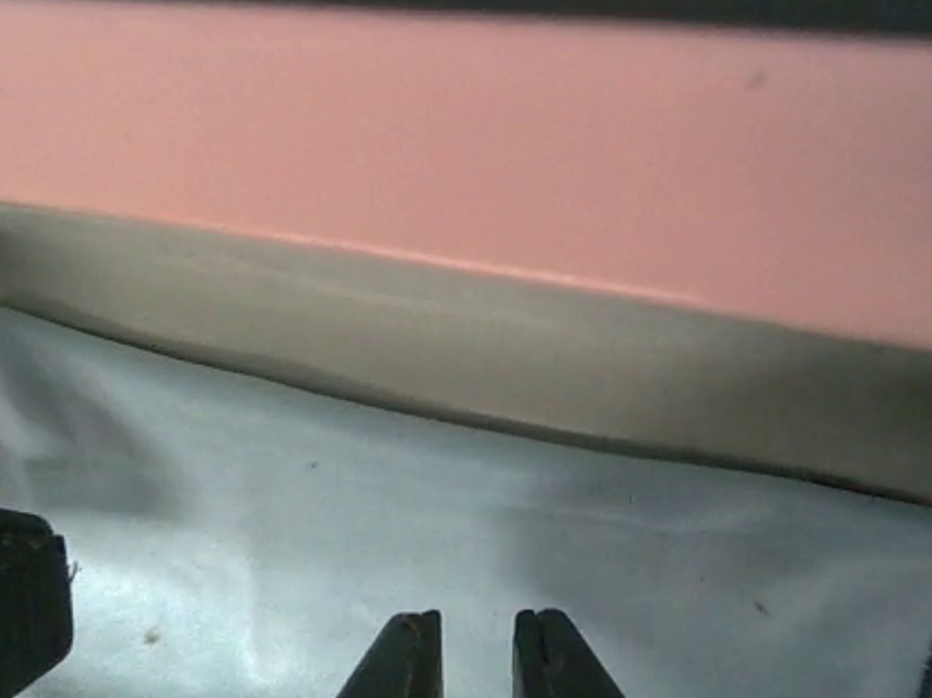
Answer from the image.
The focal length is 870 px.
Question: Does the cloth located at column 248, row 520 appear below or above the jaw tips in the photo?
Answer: above

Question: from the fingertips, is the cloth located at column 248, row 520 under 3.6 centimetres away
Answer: no

